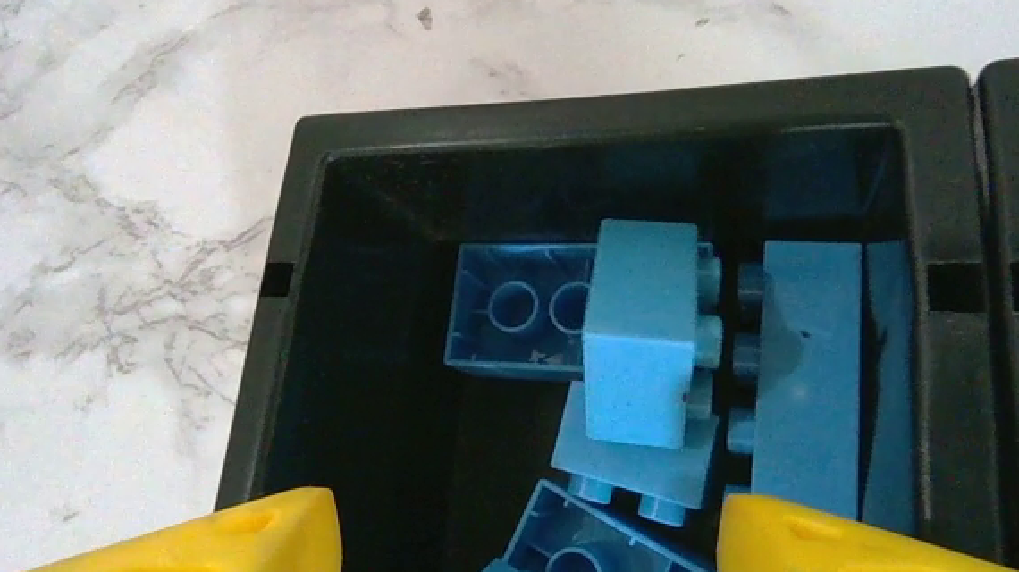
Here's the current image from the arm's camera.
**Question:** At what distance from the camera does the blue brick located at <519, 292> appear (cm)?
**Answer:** 17.7 cm

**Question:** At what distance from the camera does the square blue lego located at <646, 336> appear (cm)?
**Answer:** 12.1 cm

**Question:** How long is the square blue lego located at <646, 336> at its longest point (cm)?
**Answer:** 4.3 cm

